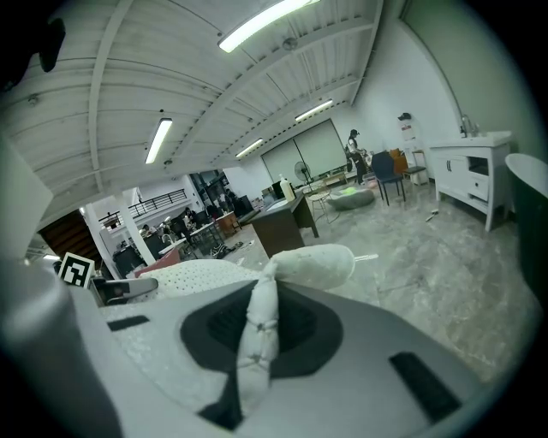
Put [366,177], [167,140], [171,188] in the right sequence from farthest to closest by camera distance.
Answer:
[171,188] → [366,177] → [167,140]

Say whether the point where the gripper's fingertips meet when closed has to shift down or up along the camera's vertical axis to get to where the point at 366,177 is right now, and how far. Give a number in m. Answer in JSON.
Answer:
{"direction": "up", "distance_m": 1.085}

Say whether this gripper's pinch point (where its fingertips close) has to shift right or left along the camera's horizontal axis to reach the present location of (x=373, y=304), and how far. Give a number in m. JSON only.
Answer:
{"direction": "right", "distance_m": 0.749}

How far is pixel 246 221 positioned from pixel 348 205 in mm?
3896

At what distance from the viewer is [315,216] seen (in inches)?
106.53

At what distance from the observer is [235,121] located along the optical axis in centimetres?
273.1

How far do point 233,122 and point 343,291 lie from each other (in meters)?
3.827

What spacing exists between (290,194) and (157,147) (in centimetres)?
240.9

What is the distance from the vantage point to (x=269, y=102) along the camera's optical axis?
2481mm

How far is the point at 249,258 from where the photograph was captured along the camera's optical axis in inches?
88.20

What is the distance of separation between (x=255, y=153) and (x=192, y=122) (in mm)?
3424

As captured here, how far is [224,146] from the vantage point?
388.2cm

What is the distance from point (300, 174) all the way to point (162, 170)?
184.47 inches

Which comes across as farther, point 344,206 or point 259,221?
point 344,206

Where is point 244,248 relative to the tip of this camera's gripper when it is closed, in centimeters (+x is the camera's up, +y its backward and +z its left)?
(-60.6, -269.9, 48.9)

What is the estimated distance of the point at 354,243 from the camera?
1349 millimetres

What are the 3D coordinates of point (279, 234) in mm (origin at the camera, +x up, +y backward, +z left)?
(-159, -1267, -125)

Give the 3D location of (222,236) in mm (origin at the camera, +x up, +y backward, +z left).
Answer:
(-627, -4418, 1575)

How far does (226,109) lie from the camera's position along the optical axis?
2.133 metres

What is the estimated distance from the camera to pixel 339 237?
1.619 metres

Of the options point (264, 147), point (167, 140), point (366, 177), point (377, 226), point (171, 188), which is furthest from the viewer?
point (171, 188)

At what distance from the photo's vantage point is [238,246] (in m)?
3.037

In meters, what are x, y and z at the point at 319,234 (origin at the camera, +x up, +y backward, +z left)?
(-0.252, -1.936, -0.830)

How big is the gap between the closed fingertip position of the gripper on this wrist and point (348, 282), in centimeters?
119.8

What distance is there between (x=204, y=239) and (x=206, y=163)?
2766 mm

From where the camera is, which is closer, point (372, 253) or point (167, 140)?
point (372, 253)

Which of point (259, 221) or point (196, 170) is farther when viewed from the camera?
point (196, 170)
